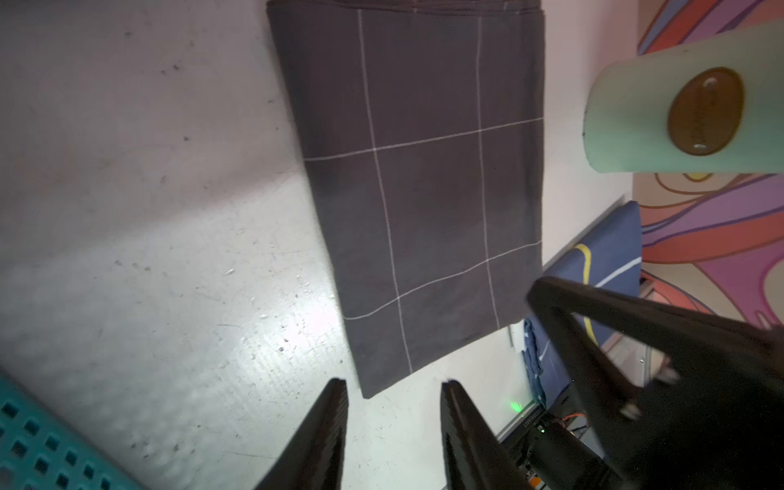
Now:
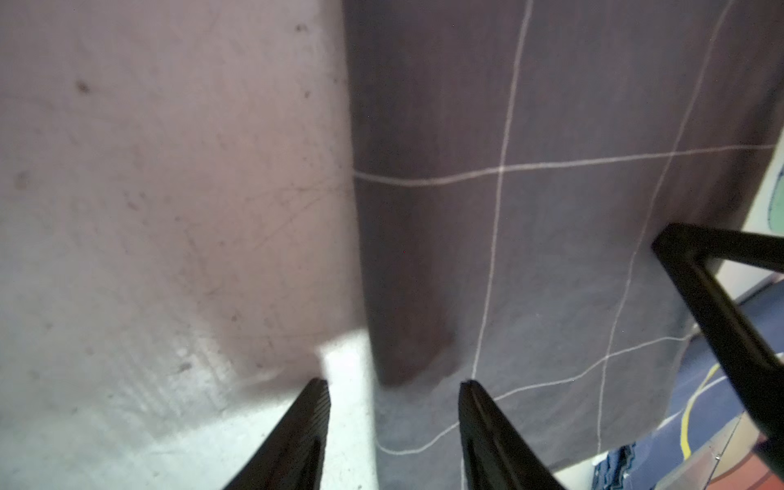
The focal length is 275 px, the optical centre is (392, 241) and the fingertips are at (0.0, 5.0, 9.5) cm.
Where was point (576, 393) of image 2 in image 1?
[470, 283]
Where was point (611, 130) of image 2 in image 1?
[432, 119]
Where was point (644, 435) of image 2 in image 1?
[530, 314]
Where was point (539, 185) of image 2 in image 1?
[399, 156]
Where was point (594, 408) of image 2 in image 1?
[488, 296]
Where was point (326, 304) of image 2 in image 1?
[300, 233]
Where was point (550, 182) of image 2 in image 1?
[402, 153]
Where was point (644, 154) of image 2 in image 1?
[460, 133]
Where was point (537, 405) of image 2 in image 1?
[445, 293]
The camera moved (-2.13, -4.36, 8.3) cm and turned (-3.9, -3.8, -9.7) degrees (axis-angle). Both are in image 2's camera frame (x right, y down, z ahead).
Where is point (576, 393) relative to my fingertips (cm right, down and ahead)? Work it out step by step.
In image 1: (470, 283)
Lens distortion: small
Corrected for the turn = (470, 283) rotated by (3.9, 3.8, 9.7) degrees = (482, 279)
Disparity in y = 279 - 393 = -114 px
Pixels from centre = 279 - 241 = 38 px
Depth = (focal length × move down - pixels from centre × move ahead) / disparity = (275 × (-4.36) - 38 × 8.3) / (-114) = (-1199 - 315.4) / (-114) = -1514.4 / (-114) = 13.3 cm
Right of the camera ≈ 9.0 cm
Down from the camera ≈ 6.9 cm
From the fingertips = (right, down, depth) - fingertips = (9.0, 6.9, 13.3) - (0.0, 5.0, 9.5) = (9.0, 1.9, 3.8) cm
Between the fingers? no
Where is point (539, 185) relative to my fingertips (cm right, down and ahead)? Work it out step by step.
In image 1: (399, 156)
Lens distortion: small
Corrected for the turn = (399, 156) rotated by (3.9, 3.8, 9.7) degrees = (434, 139)
Disparity in x = 434 - 539 = -105 px
Pixels from centre = 434 - 392 = 42 px
Depth = (focal length × move right - pixels from centre × move ahead) / disparity = (275 × (-2.13) - 42 × 8.3) / (-105) = (-585.75 - 348.6) / (-105) = -934.35 / (-105) = 8.9 cm
Right of the camera = (x - centre x) × depth / focal length = (539 - 392) × 8.9 / 275 = 4.8 cm
Down from the camera = (y - centre y) × depth / focal length = (185 - 241) × 8.9 / 275 = -1.8 cm
From the fingertips = (right, down, depth) - fingertips = (4.8, -1.8, 8.9) - (0.0, 5.0, 9.5) = (4.8, -6.8, -0.6) cm
Between the fingers? no
